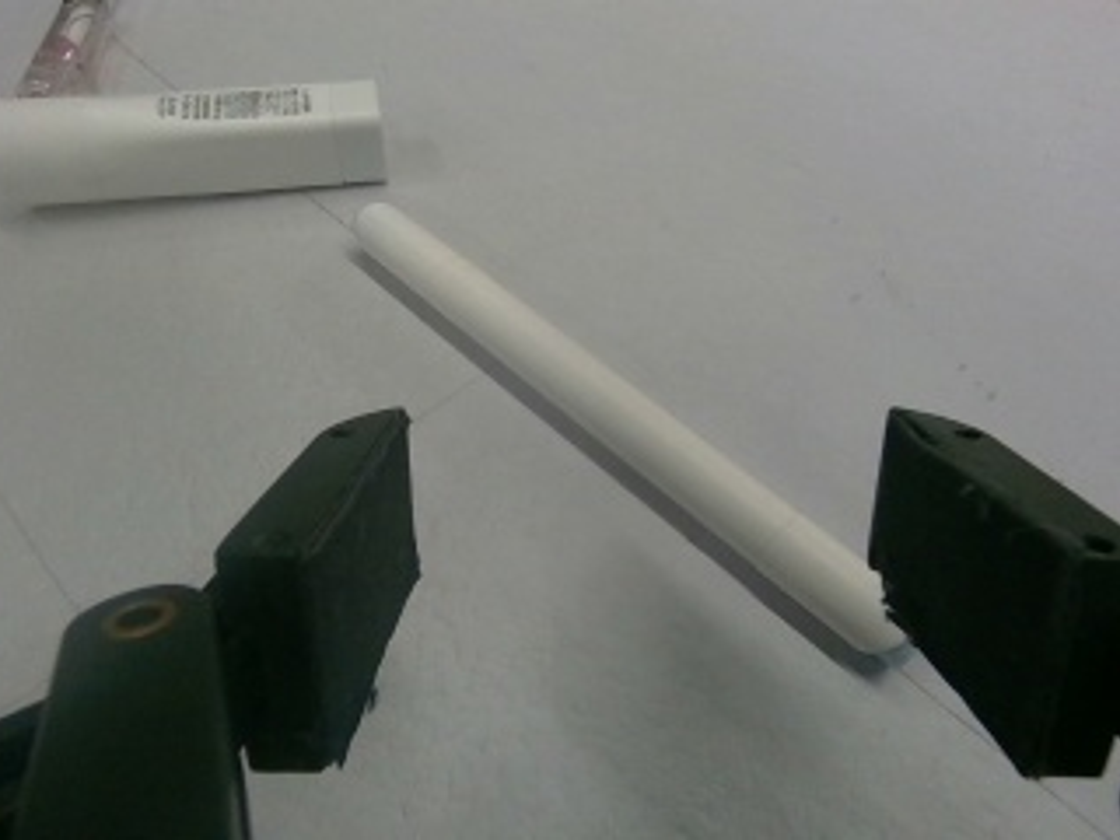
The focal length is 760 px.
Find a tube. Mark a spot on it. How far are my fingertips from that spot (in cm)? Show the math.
Where the fingertips would meet: at (636, 463), depth ≈ 11.2 cm
Tube: at (173, 134), depth ≈ 17.6 cm
Ahead = object depth - fingertip depth = 17.6 - 11.2 = 6.4 cm
Right of the fingertips ≈ -10.3 cm
Down from the fingertips ≈ -7.3 cm
Total distance = sqrt(ahead^2 + right^2 + down^2) = sqrt(6.4^2 + (-10.3)^2 + (-7.3)^2) = 14.2 cm
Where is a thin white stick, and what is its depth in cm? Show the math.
Position in the image: (607, 411)
Edge pixels: (368, 209), (902, 639)
Size in pixels = sqrt((902 - 368)^2 + (639 - 209)^2) = 686 px
Real size ≈ 14.3 cm
Distance from the camera = focal length * real size / size in pixels = 760 * 14.3 / 686 = 15.8 cm
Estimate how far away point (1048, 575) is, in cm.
6.8
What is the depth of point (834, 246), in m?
0.20
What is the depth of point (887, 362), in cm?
17.4
